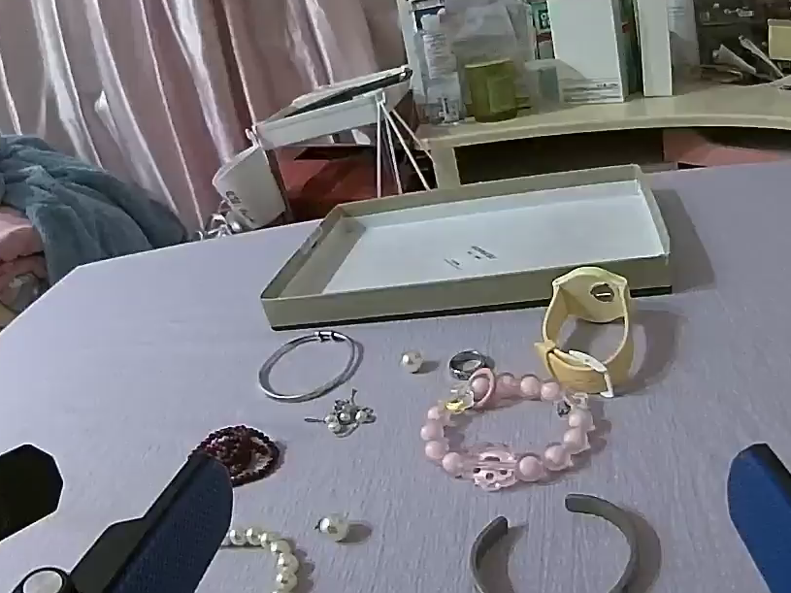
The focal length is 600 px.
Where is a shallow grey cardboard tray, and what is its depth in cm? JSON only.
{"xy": [290, 307], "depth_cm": 42.4}
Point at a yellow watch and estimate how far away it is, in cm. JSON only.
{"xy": [592, 294], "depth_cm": 35.4}
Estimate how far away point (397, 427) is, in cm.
31.8
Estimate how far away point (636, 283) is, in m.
0.382
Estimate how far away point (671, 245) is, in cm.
44.2
